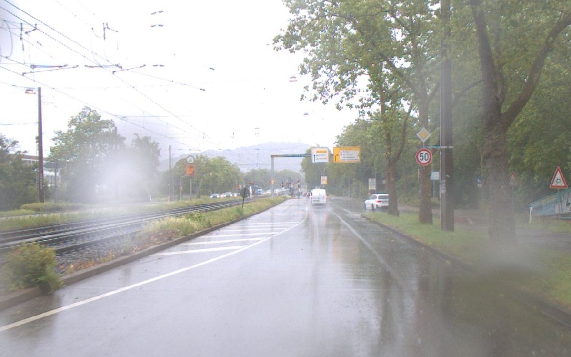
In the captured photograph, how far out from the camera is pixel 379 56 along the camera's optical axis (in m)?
31.4

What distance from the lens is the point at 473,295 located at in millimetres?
27255

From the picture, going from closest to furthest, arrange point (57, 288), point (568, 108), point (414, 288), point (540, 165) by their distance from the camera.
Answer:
1. point (57, 288)
2. point (414, 288)
3. point (540, 165)
4. point (568, 108)

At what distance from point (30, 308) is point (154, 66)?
18605 millimetres

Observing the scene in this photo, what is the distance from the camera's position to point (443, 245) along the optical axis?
19.8 m

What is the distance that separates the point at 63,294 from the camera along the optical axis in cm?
1149

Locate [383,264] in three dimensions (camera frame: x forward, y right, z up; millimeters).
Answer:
(27978, 3603, -3019)

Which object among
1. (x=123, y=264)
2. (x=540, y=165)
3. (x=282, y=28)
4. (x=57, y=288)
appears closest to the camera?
(x=57, y=288)

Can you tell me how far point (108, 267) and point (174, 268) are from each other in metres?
1.36

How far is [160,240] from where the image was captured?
67.8 ft

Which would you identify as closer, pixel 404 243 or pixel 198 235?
pixel 198 235

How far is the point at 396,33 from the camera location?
32118 millimetres

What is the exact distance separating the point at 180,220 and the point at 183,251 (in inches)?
306

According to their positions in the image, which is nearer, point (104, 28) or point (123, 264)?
point (123, 264)

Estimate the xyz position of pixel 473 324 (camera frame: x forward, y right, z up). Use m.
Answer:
(27.07, 6.73, -4.98)

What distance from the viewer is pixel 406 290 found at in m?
27.8

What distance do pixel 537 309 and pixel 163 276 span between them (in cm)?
673

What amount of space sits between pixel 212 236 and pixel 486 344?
437 inches

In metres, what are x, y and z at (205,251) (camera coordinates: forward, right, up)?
(19.44, -2.01, -1.74)

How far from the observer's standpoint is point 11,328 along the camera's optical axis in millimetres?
11002

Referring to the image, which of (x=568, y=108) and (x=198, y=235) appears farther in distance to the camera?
(x=568, y=108)

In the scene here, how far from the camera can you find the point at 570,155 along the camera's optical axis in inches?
1860

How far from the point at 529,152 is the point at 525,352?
44925 mm
